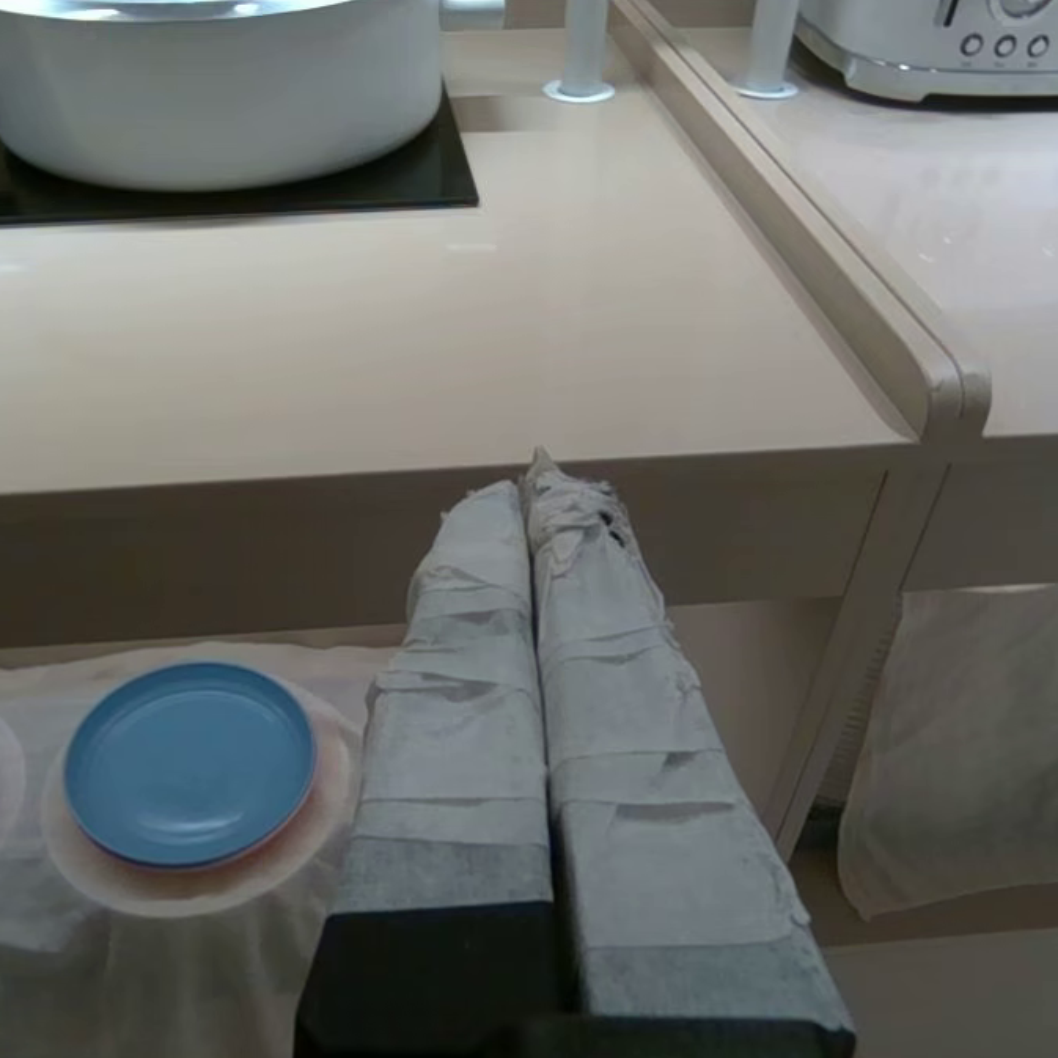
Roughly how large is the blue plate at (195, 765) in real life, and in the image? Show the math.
True span ≈ 19.3 cm
Endpoints: (65, 765), (313, 765)
Span in the image = 313 - 65 = 248 px
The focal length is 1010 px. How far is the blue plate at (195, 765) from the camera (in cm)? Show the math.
Distance from the camera = focal length · true span / span in the image = 1010 · 19.3 / 248 = 78.6 cm
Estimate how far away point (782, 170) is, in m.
0.60
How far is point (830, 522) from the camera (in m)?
0.46
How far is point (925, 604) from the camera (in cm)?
66.3
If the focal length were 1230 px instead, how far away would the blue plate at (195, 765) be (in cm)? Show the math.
Distance from the camera = focal length · true span / span in the image = 1230 · 19.3 / 248 = 95.7 cm
